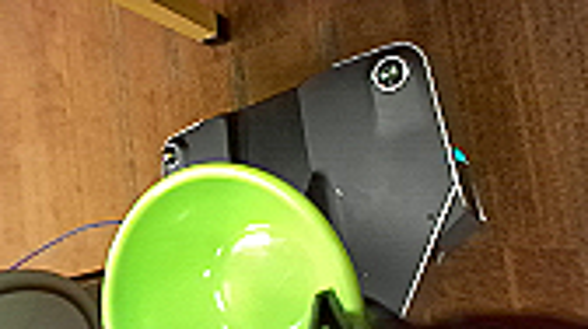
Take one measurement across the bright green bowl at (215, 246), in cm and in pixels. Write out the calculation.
Actual size ≈ 10.6 cm
Opposite edges: (113, 246), (341, 246)
Size in pixels = 341 - 113 = 228 px
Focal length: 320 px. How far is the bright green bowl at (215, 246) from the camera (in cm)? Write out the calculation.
Depth = focal length * actual size / size in pixels = 320 * 10.6 / 228 = 14.9 cm
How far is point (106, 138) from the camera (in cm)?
143.2
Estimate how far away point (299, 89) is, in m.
0.59
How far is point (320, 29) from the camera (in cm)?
87.3
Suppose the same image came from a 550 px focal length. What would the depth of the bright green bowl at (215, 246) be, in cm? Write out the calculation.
Depth = focal length * actual size / size in pixels = 550 * 10.6 / 228 = 25.6 cm
